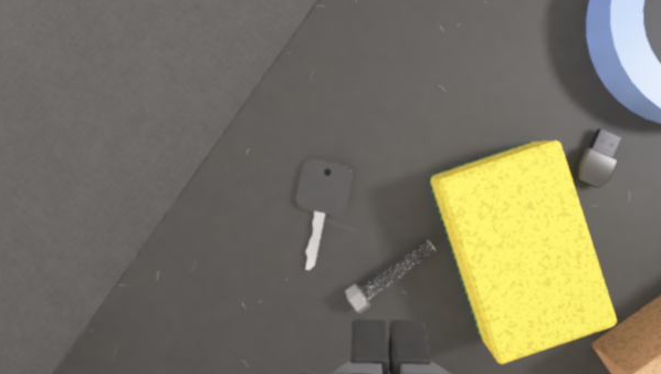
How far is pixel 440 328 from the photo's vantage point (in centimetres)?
26.1

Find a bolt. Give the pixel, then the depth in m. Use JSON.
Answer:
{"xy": [386, 278], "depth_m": 0.251}

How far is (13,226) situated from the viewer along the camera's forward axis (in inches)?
35.34

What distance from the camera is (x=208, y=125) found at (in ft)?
2.844

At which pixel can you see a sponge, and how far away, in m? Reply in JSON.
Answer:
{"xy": [523, 249], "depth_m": 0.223}

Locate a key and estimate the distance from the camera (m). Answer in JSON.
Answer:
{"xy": [322, 196], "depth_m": 0.255}

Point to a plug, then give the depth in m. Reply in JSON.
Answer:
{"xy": [597, 159], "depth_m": 0.241}

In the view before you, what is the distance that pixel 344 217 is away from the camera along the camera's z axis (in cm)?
25.8

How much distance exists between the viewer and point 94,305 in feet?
2.965

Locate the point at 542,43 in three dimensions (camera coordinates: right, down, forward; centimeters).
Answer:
(11.3, -7.6, 24.6)

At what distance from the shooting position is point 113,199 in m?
0.886

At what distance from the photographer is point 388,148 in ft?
0.834

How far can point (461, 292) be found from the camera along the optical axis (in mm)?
259

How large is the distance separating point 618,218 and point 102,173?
0.845m

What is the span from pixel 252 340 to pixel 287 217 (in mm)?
69

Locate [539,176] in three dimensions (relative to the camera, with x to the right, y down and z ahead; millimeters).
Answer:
(99, -5, 220)
